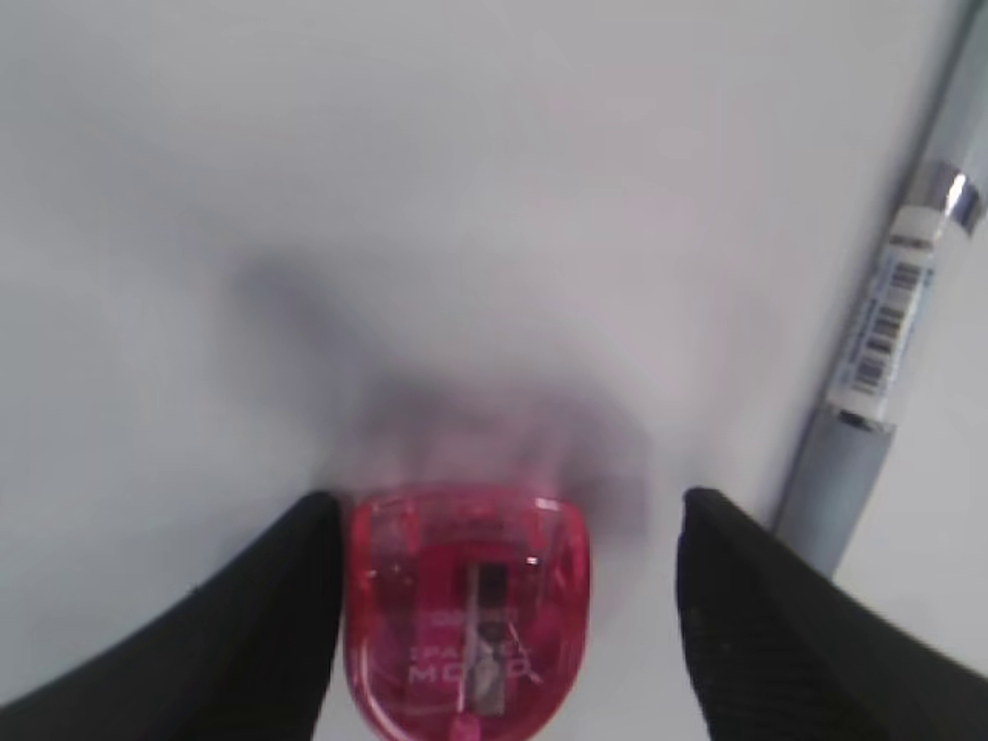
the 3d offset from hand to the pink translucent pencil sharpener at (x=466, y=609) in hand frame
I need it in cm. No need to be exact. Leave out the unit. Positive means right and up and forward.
-1, 0, -1
